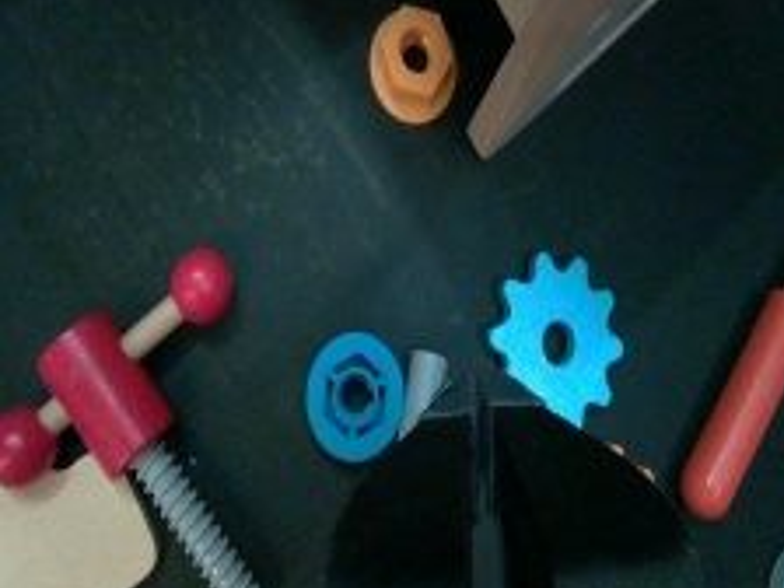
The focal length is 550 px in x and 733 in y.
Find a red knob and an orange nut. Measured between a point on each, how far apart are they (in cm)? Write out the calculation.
Red knob: pixel (201, 281), depth: about 18.1 cm
Orange nut: pixel (411, 54), depth: about 21.0 cm
Gap across the image: about 9.5 cm
Depth gap = 21.0 - 18.1 = 2.9 cm
Distance = sqrt(gap across the image^2 + depth gap^2) = sqrt(9.5^2 + 2.9^2) = 9.9 cm
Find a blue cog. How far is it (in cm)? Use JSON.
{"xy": [568, 379], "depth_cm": 21.0}
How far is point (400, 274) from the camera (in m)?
0.21
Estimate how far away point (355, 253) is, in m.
0.20
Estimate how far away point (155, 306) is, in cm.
19.2
